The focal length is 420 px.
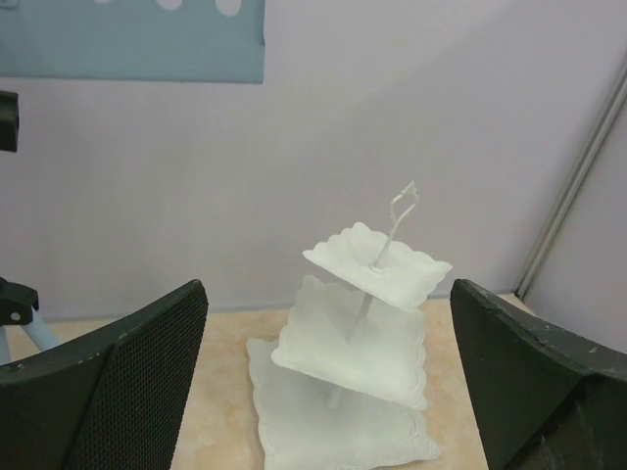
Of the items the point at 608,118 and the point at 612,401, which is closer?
the point at 612,401

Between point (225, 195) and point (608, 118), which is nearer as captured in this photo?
point (225, 195)

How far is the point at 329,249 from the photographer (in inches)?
20.84

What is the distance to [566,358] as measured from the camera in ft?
0.260

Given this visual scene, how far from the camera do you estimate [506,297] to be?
105.2 centimetres

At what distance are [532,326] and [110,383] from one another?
9.4 centimetres

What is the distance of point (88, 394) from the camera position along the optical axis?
0.250 feet

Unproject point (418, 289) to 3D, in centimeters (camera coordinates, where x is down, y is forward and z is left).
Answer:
(6.4, 49.3, -12.4)

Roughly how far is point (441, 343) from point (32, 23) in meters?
0.777

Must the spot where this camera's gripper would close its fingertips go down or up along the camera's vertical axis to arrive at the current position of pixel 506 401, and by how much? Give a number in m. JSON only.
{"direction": "down", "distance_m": 0.022}

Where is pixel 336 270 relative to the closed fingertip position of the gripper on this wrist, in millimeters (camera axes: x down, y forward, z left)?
(22, 341, -22)

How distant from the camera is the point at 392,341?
59.1cm

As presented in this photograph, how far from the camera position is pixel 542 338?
9.1 cm

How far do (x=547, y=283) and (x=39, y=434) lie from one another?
114.0 centimetres

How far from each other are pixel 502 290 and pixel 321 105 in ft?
2.307

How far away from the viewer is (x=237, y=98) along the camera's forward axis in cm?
64.3

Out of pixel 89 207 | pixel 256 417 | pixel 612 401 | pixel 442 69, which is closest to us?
pixel 612 401

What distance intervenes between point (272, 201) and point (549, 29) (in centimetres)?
59.0

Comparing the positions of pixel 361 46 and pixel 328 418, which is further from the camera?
pixel 361 46

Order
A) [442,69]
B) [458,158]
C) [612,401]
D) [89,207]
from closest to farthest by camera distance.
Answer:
[612,401] < [89,207] < [442,69] < [458,158]

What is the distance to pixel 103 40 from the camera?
11.48 inches

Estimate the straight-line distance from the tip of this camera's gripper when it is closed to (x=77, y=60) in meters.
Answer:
0.258

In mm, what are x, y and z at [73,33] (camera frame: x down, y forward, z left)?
(-133, 282, 158)

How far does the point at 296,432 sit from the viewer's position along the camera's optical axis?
0.583 meters

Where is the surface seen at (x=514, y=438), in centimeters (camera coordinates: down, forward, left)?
(4.8, 9.8, -4.8)

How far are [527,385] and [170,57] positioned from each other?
0.317m

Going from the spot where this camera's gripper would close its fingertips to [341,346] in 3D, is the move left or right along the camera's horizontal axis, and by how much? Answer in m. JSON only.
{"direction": "right", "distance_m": 0.033}
